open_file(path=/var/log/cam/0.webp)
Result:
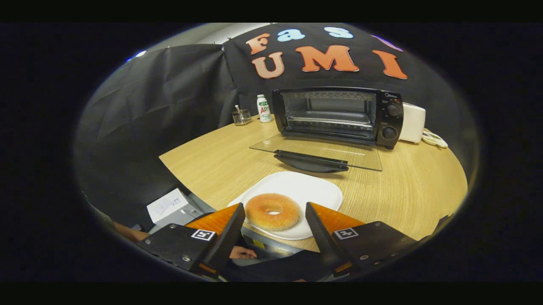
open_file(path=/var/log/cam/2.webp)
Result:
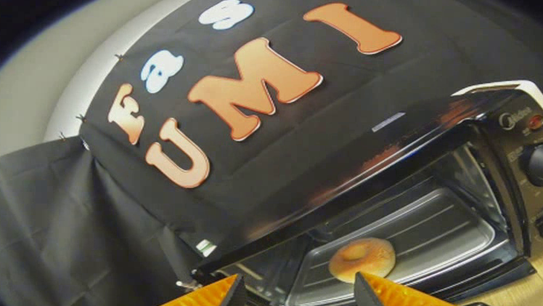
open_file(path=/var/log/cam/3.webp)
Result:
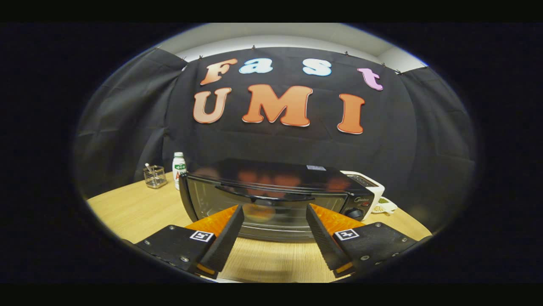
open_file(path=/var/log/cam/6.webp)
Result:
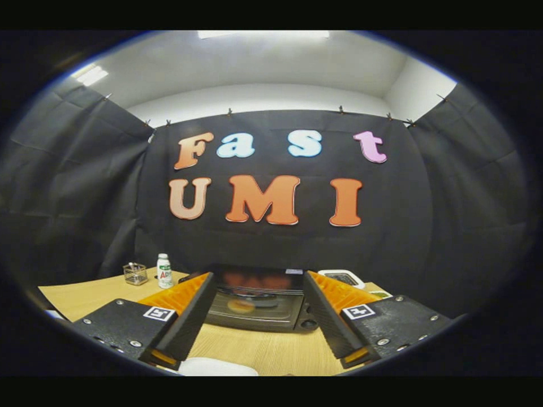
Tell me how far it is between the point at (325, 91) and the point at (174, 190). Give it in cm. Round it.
194cm

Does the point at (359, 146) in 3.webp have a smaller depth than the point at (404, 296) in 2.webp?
No

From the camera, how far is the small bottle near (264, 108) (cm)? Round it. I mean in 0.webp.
73cm

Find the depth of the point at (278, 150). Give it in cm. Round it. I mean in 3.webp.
69cm

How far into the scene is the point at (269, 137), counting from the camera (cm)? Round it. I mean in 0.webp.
49cm

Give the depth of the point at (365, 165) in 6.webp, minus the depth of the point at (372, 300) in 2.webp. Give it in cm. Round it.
75cm

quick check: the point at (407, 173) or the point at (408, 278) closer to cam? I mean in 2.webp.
The point at (407, 173)

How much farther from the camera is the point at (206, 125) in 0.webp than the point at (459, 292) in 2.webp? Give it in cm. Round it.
86cm

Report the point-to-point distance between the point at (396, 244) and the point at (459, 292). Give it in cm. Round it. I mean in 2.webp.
10cm

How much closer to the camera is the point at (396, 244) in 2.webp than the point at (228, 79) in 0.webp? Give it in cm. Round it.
77cm

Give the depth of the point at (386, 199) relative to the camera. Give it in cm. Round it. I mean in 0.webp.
15cm

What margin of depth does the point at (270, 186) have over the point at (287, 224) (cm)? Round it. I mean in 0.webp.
10cm

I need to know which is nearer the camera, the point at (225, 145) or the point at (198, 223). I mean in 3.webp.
The point at (198, 223)

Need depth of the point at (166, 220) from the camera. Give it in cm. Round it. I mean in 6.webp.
92cm

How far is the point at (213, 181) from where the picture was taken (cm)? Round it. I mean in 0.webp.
27cm

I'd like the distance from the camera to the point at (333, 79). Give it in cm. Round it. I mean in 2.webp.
58cm

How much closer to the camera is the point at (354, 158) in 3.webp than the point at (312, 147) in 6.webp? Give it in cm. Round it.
23cm

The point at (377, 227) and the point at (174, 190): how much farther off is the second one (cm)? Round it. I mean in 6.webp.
16cm

